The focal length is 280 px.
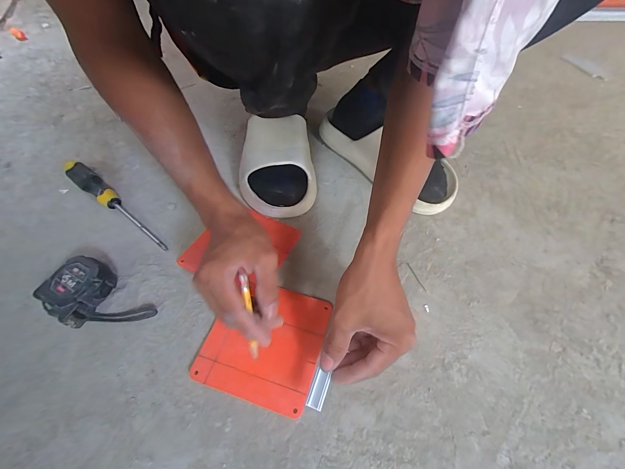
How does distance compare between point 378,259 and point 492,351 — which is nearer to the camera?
point 378,259

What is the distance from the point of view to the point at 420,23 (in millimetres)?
178

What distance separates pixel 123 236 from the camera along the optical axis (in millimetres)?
399

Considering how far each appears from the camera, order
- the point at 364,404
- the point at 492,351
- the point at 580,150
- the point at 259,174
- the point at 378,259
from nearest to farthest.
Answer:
the point at 378,259, the point at 364,404, the point at 492,351, the point at 259,174, the point at 580,150

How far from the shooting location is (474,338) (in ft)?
1.071

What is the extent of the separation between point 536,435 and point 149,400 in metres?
0.389

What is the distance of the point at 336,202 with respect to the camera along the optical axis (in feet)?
1.434

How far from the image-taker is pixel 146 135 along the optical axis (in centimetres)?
29.5

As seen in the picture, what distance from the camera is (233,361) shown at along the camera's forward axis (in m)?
0.300

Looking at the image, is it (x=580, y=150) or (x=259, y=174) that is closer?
(x=259, y=174)

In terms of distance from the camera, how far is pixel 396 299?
247 millimetres

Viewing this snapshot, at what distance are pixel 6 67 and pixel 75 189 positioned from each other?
1.659 feet

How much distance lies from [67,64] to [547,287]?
42.13 inches

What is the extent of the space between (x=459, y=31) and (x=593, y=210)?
0.507 meters

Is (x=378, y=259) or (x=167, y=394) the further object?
(x=167, y=394)

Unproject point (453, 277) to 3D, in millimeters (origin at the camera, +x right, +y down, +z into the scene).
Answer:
(188, 57, 372)

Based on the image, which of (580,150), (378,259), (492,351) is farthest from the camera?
(580,150)

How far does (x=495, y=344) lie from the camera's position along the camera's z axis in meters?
0.323

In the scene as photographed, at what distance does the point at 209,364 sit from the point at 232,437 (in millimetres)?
72

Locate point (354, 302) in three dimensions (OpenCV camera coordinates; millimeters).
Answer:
(37, 60, 246)

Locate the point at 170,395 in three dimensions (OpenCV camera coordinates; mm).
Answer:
(-147, 166, 288)

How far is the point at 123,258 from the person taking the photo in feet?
1.235

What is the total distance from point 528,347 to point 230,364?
1.110 ft
